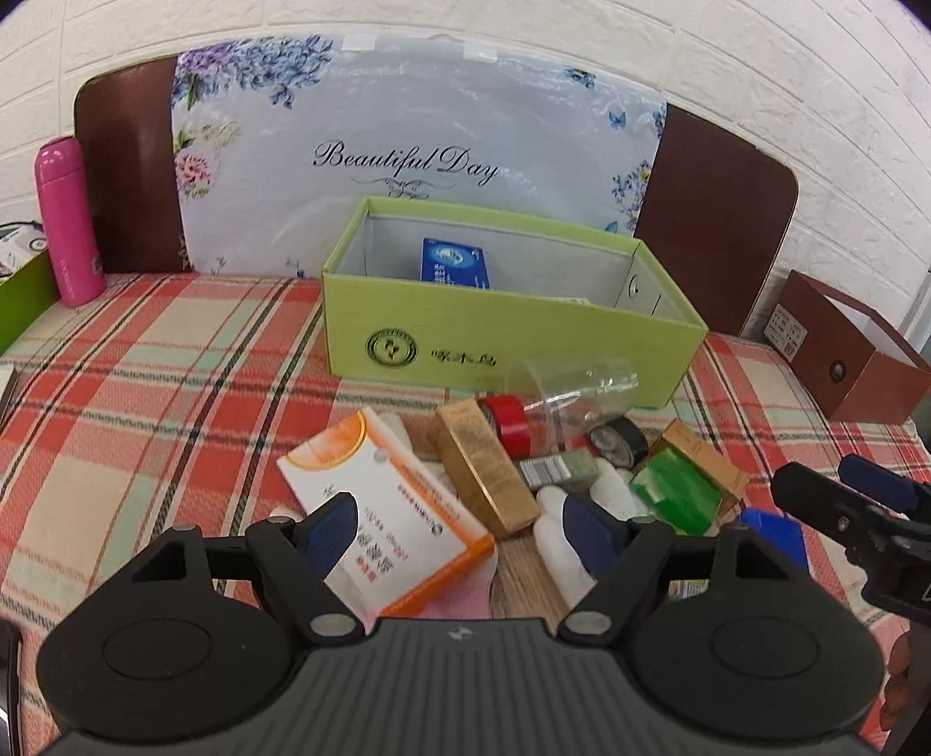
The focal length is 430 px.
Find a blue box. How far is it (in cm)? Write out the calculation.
Position in the image: (451, 263)
Edge pixels: (421, 259), (485, 267)
Apparent size = sqrt((485 - 421)^2 + (267 - 259)^2) = 64 px
True size: about 5.5 cm
Depth = focal length * true size / apparent size = 430 * 5.5 / 64 = 37.0 cm
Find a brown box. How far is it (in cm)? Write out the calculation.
Position in the image: (486, 478)
Edge pixels: (442, 406), (517, 531)
Apparent size = sqrt((517 - 442)^2 + (531 - 406)^2) = 146 px
True size: about 8.0 cm
Depth = focal length * true size / apparent size = 430 * 8.0 / 146 = 23.6 cm
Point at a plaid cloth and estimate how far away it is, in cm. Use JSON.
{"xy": [160, 402], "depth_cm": 26.5}
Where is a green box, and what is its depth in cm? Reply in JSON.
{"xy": [399, 329], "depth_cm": 28.3}
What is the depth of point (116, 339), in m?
0.304
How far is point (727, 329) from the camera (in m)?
0.484
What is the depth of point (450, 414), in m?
0.242
